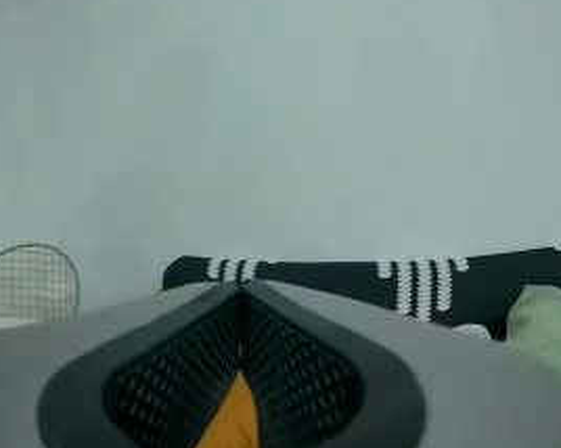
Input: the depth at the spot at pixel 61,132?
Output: Its depth is about 125.2 centimeters.
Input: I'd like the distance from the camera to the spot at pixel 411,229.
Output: 115.0 centimeters from the camera.
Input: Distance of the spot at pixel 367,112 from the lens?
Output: 102.5 centimeters or so.
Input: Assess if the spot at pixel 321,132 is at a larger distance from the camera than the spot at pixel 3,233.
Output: no
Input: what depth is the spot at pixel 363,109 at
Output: Depth: 102.5 centimeters.
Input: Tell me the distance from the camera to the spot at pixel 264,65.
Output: 101.8 centimeters.
